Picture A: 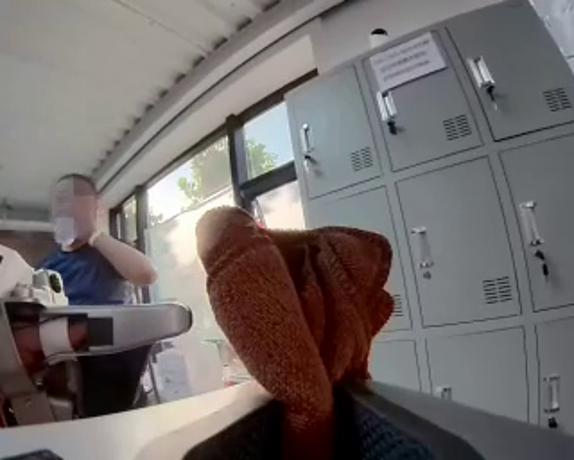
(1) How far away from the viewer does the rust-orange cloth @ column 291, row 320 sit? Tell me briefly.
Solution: 0.09 m, roughly.
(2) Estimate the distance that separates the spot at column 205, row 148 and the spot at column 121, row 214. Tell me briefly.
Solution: Roughly 2.13 m in a straight line.
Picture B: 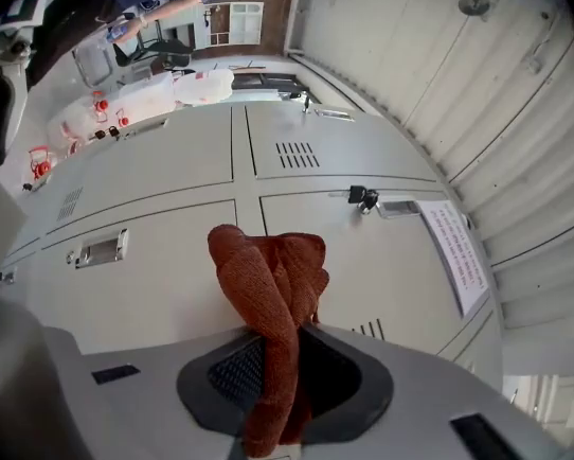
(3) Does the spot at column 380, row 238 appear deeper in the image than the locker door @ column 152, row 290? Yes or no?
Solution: Yes.
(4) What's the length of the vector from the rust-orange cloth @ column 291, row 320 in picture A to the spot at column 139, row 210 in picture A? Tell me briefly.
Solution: About 3.69 m, straight-line.
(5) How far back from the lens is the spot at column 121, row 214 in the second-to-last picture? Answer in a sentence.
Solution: The depth is 3.76 m.
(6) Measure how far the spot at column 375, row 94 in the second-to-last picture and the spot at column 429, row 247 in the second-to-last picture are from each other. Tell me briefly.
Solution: Close to 0.51 m.
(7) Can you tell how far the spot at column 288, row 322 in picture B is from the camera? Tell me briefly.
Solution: Looks like 0.09 m.
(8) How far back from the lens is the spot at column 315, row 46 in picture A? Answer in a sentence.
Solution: The camera is 1.48 m from the spot at column 315, row 46 in picture A.
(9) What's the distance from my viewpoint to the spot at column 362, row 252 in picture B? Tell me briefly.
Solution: Maybe 0.18 m.
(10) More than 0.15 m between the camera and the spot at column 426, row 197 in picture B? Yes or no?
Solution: Yes.
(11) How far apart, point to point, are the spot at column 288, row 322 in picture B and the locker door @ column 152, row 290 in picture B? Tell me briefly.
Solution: Approximately 0.15 m.
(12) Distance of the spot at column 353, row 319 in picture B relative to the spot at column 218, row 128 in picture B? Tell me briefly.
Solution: roughly 0.37 m
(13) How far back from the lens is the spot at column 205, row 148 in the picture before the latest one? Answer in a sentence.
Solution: It's roughly 2.55 m from the lens.
